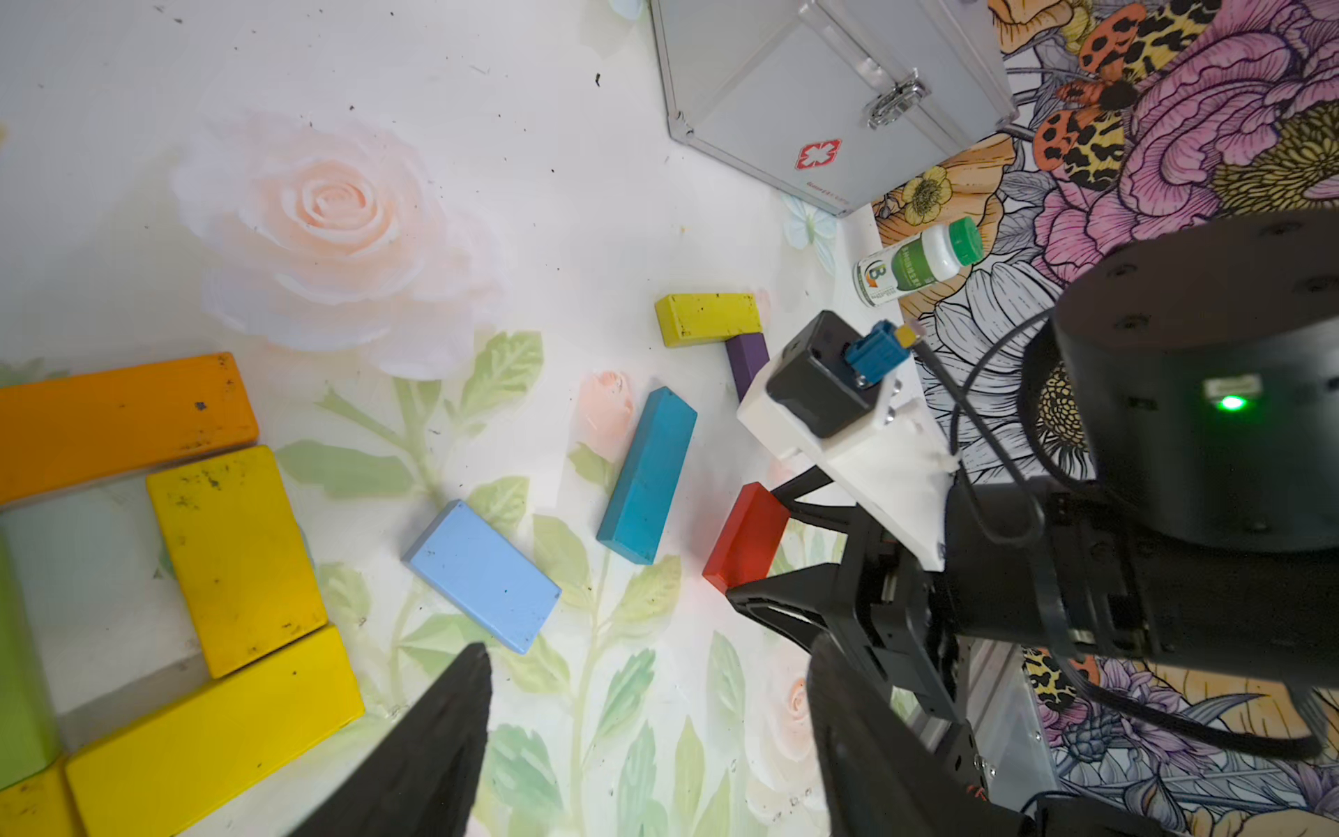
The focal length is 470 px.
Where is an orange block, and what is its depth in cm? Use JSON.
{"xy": [123, 424], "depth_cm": 13.6}
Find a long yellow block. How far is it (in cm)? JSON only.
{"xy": [217, 731], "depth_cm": 13.5}
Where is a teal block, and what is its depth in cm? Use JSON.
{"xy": [647, 475], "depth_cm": 25.2}
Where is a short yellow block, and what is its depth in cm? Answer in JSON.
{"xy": [236, 559], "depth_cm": 14.5}
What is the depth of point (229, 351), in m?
0.17
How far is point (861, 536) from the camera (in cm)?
20.0
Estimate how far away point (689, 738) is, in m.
0.25
